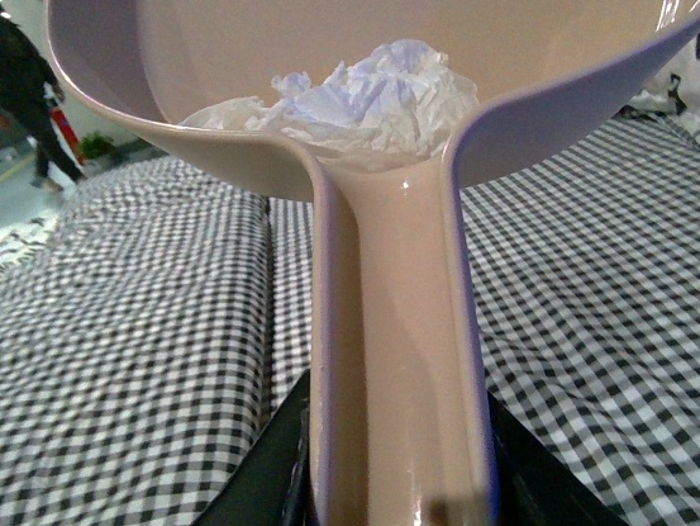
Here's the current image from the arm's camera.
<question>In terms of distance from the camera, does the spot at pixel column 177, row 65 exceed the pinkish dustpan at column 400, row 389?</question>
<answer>Yes.</answer>
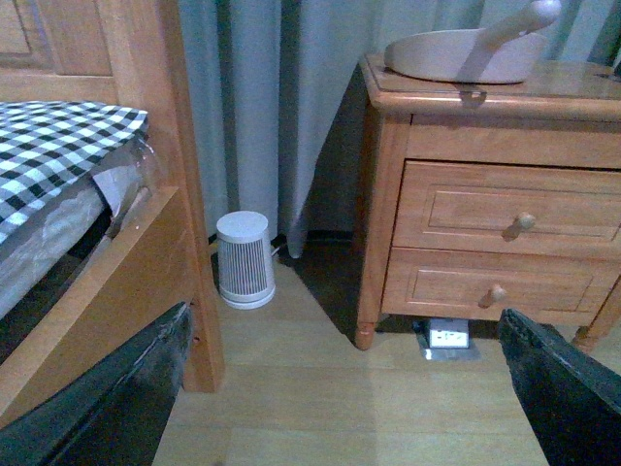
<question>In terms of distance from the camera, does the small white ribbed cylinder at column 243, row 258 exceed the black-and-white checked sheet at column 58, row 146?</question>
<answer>Yes.</answer>
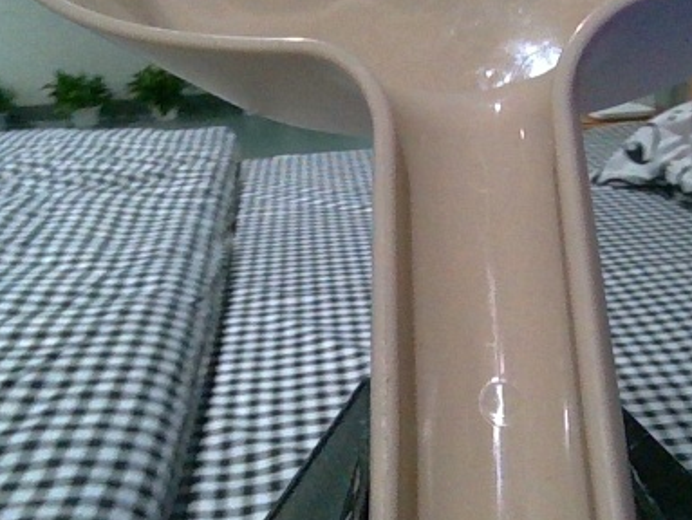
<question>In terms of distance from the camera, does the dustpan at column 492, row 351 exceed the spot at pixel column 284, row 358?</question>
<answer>No.</answer>
